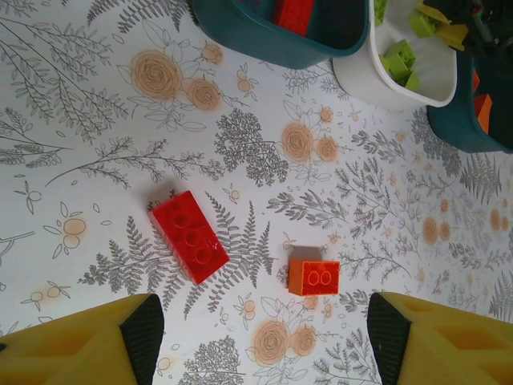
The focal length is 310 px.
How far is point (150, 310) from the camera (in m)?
0.085
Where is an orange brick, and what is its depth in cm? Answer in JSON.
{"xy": [310, 277], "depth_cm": 29.0}
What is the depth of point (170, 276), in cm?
24.2
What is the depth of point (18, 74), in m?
0.199
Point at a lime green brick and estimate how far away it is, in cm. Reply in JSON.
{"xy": [425, 27], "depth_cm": 35.5}
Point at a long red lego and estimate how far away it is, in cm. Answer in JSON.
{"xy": [179, 218], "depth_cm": 22.6}
